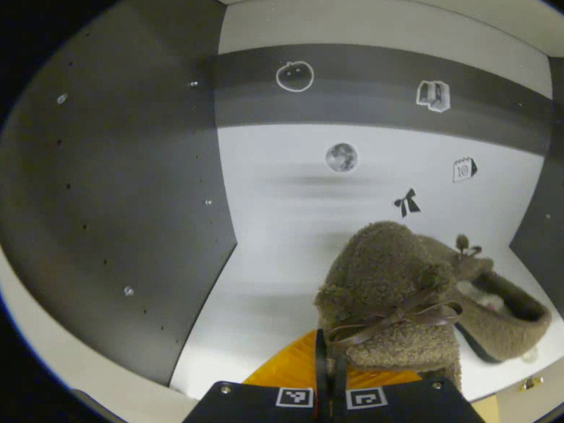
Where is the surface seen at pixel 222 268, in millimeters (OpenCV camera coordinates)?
(-97, 100, 351)

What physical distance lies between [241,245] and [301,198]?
5.80 inches

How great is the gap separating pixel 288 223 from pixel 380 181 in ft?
0.508

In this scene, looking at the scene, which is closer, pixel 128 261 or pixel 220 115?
pixel 128 261

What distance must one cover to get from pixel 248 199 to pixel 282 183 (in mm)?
61

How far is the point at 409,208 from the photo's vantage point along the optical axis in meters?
0.305

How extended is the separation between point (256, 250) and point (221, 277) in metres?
0.081

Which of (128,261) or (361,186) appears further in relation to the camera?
(361,186)

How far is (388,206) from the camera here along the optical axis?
1.014 ft

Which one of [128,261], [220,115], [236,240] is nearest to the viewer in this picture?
[128,261]

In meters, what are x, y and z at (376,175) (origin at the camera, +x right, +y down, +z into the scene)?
(0.124, -0.056, 0.287)

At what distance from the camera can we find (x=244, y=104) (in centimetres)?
26.7

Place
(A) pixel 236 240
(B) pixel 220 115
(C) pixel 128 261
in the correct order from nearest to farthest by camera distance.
(C) pixel 128 261 < (B) pixel 220 115 < (A) pixel 236 240

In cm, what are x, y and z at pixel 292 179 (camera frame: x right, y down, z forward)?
(1.3, -5.0, 31.5)

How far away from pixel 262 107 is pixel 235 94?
4.2cm

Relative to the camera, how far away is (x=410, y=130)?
0.800ft

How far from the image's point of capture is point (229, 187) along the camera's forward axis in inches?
13.36

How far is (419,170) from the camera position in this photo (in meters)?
0.269

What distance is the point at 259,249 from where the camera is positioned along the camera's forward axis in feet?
1.262

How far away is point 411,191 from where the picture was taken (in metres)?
0.290

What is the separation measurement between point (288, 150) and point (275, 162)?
26 mm

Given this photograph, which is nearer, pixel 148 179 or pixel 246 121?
pixel 148 179

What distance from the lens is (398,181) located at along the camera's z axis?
0.286 metres
